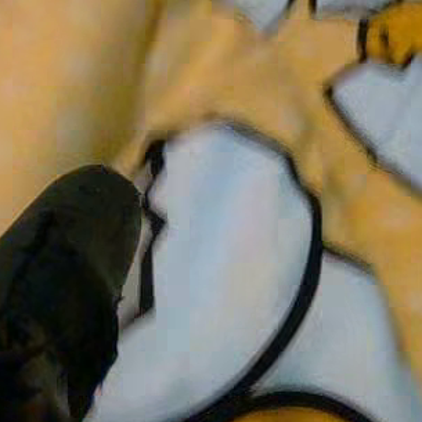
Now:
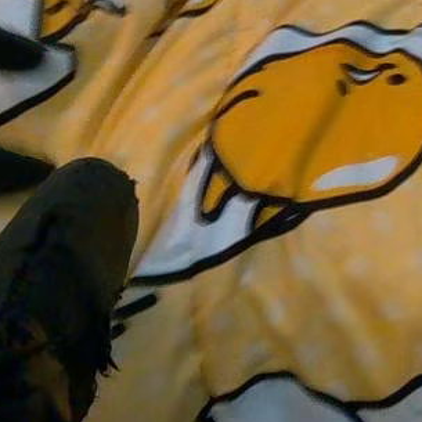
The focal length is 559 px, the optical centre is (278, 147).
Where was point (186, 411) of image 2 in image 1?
out of view
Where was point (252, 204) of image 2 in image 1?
out of view
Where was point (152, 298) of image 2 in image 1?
out of view
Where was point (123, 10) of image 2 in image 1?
out of view
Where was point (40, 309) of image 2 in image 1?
on the gripper
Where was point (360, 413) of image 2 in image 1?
out of view
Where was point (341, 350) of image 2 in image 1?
out of view
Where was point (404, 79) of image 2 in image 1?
hidden
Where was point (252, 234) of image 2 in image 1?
out of view
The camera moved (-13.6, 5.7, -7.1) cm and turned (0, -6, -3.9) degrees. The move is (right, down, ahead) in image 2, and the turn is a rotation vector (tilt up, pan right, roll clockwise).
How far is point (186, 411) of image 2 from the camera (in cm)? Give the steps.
In image 1: out of view, so can't triangulate
Depth by eye ≈ 27.7 cm
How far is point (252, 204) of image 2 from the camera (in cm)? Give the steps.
In image 1: out of view, so can't triangulate
Depth by eye ≈ 28.3 cm
